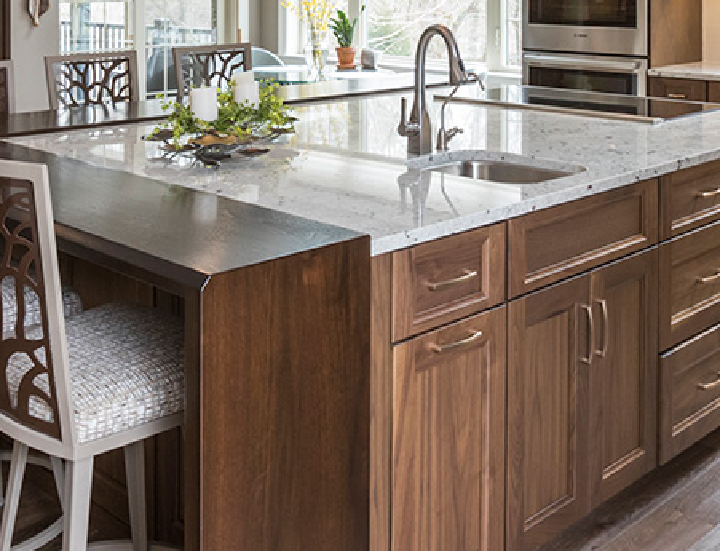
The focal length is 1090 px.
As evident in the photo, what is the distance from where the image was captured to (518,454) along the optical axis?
2324 mm

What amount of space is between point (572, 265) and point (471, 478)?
52 centimetres

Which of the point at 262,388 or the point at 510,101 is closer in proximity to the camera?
the point at 262,388

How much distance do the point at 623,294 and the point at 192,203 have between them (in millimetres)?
1035

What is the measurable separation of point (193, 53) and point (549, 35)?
84.4 inches

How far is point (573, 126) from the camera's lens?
10.7ft

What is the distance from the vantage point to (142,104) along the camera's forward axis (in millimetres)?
3894

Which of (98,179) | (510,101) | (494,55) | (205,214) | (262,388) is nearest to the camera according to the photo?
(262,388)

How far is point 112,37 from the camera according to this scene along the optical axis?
7.94m

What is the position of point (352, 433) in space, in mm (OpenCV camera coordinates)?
(-10, 271, 1939)

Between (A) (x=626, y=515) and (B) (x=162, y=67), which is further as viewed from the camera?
(B) (x=162, y=67)

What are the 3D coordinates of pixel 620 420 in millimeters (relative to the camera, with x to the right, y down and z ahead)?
(630, 347, 2625)

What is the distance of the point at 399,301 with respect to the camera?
6.57 ft

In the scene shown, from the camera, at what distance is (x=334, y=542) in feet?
6.41

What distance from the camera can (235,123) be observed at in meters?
2.77

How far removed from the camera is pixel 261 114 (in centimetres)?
281

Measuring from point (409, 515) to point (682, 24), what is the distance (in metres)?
4.06

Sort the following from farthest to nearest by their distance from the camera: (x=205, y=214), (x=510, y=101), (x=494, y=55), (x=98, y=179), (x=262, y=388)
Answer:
(x=494, y=55), (x=510, y=101), (x=98, y=179), (x=205, y=214), (x=262, y=388)

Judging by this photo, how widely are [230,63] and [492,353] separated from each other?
8.01 ft

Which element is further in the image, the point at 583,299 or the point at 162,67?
the point at 162,67

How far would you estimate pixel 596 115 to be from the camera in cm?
345

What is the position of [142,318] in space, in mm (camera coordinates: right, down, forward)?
(-422, 79, 2198)

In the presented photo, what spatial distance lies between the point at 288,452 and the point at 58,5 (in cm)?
526
